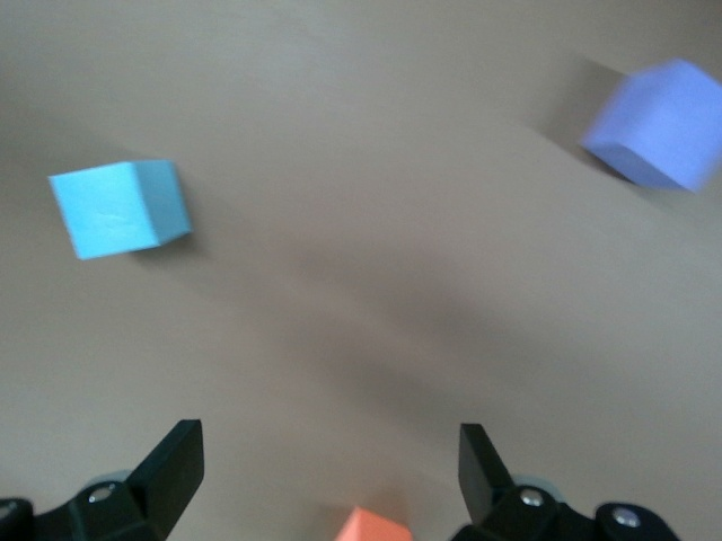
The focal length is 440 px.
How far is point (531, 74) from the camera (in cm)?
33.3
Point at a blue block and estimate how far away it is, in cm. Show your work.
Position in the image: (121, 207)
Edges: (112, 165), (130, 251)
Size in pixels = √((130 − 112)² + (251 − 165)²) = 88 px
Actual size ≈ 6.1 cm
Distance = focal length × actual size / size in pixels = 440 × 6.1 / 88 = 30.5 cm
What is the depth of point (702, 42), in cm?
32.5
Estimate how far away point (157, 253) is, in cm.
37.5
